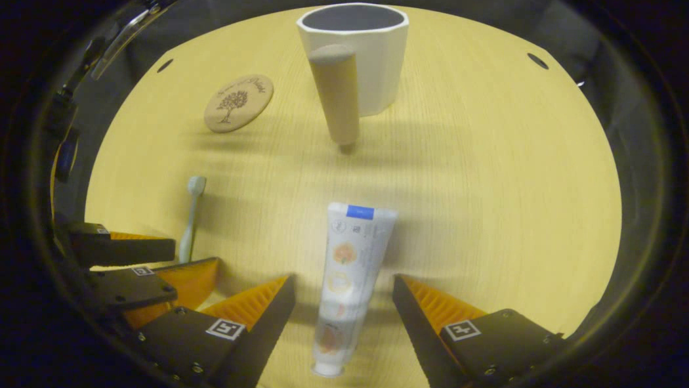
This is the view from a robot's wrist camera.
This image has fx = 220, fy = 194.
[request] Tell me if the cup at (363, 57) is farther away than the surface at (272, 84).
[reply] no
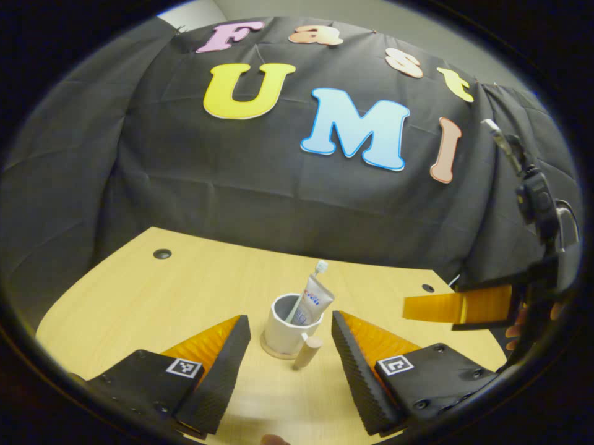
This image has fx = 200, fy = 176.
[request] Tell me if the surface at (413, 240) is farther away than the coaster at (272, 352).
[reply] yes
